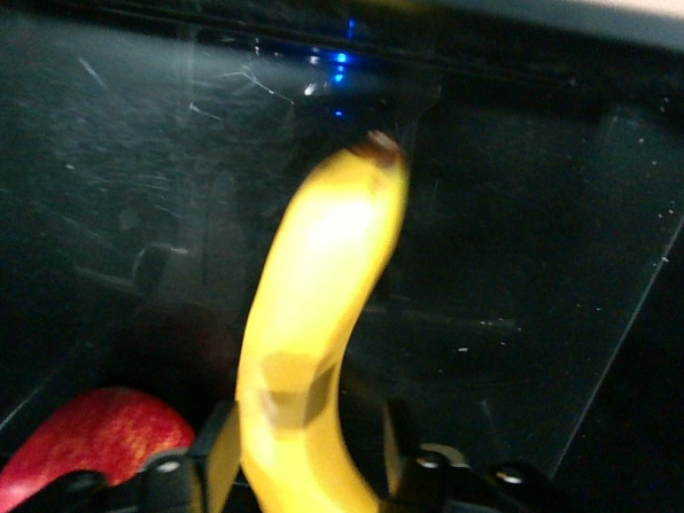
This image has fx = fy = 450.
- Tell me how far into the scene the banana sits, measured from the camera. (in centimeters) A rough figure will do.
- 14 centimeters.
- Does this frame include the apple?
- Yes.
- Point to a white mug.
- No white mug in view, so I can't say.
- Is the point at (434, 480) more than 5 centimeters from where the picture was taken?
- Yes.
